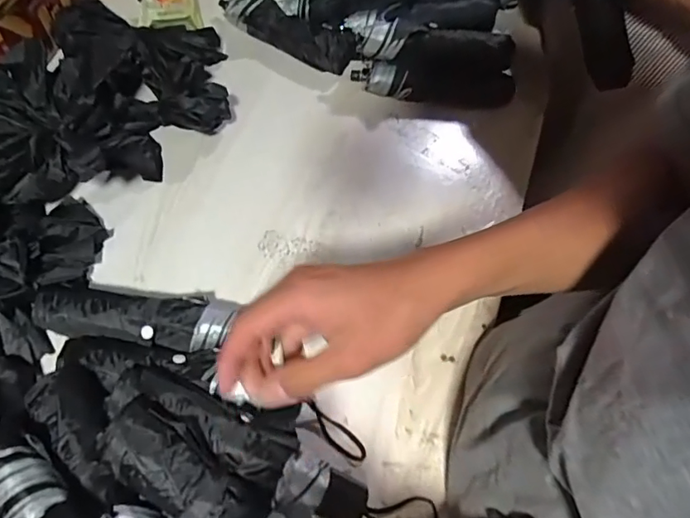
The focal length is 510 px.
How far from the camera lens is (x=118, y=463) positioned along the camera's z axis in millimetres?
391

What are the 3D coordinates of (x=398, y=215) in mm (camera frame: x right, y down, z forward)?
(66, -57, 647)

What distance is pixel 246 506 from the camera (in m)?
0.42

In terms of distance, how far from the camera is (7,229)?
1.794 feet

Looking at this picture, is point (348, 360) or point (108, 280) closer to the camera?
point (348, 360)

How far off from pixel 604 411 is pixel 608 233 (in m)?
0.14

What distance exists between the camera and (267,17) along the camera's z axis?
2.354 ft

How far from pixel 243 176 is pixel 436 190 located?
0.25m

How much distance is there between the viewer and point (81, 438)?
0.41 meters

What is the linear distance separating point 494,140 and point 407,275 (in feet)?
1.47

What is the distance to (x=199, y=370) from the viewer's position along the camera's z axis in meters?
0.48

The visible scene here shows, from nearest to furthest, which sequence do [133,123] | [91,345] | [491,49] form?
[91,345] → [133,123] → [491,49]

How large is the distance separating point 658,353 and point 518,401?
0.479ft

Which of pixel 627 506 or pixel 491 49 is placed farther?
pixel 491 49

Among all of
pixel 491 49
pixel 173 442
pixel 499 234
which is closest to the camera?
pixel 499 234

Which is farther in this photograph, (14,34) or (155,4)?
(155,4)

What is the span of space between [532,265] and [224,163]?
42.5cm

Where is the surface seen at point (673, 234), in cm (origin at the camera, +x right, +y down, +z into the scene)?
(17.5, -1.5, 29.2)

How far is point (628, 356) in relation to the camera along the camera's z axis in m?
0.28

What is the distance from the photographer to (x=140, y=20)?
2.382ft

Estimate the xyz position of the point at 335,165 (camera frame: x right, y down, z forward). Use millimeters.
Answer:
(-13, -125, 670)

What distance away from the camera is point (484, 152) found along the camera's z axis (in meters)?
0.70

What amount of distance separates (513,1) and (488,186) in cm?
35.8
